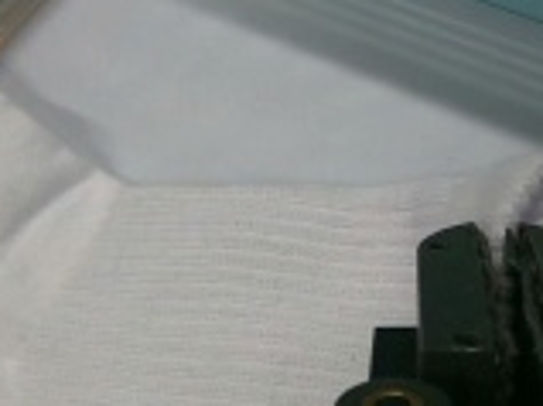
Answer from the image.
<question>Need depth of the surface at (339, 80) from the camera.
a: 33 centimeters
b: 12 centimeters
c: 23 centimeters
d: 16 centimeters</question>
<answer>d</answer>
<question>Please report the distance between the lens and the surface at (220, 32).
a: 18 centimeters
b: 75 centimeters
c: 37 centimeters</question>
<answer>a</answer>
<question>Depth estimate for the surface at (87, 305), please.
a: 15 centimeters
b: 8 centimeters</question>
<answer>a</answer>
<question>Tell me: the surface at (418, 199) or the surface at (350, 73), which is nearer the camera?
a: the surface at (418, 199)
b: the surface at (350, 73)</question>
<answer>a</answer>
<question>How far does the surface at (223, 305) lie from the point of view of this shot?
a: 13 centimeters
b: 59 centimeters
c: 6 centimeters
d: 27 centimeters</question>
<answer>a</answer>
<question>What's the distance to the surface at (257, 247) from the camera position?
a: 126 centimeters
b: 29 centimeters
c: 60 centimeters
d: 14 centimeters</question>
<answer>d</answer>
